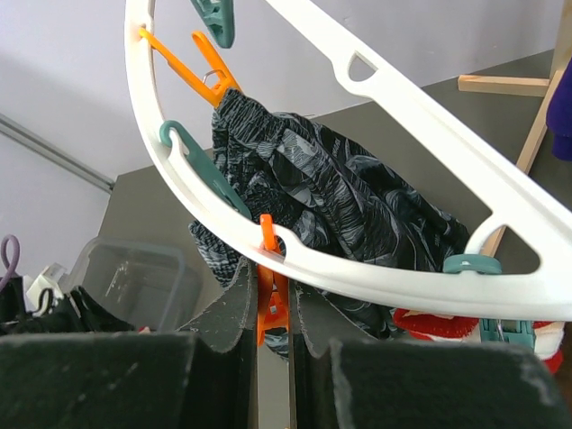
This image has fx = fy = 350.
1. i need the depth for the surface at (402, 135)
~60.5 centimetres
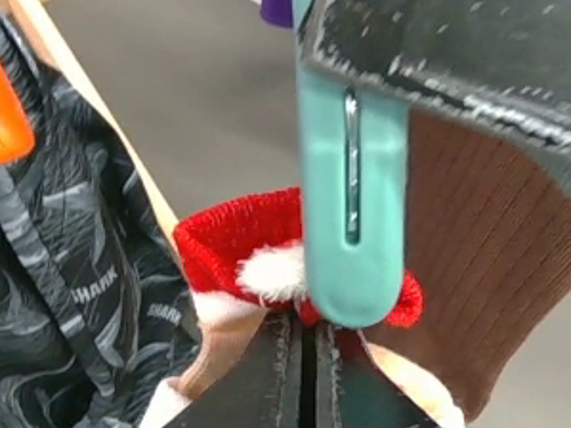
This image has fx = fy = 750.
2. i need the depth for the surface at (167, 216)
~48.6 centimetres
